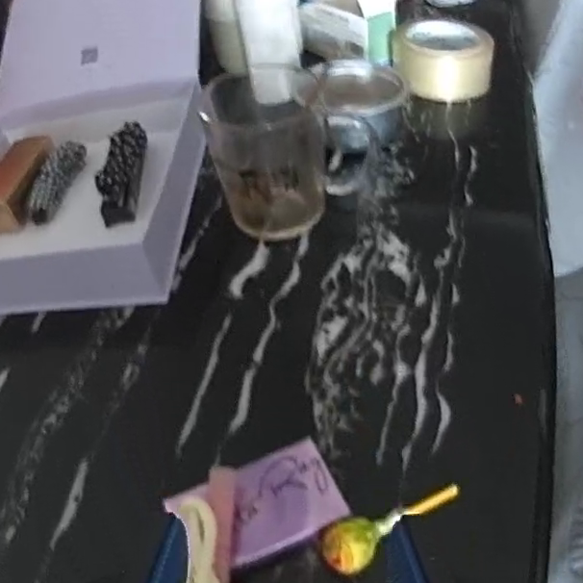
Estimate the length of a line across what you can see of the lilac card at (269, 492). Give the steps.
True size ≈ 5.1 cm
Edges: (254, 461), (294, 545)
Size in pixels = √((294 − 254)² + (545 − 461)²) = 93 px
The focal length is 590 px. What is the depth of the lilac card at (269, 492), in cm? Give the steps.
Depth = focal length × true size ÷ size in pixels = 590 × 5.1 ÷ 93 = 32.4 cm
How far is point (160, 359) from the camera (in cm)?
39.0
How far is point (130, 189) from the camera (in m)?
0.47
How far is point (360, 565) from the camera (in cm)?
28.1
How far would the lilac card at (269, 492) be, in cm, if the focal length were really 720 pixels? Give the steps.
Depth = focal length × true size ÷ size in pixels = 720 × 5.1 ÷ 93 = 39.5 cm
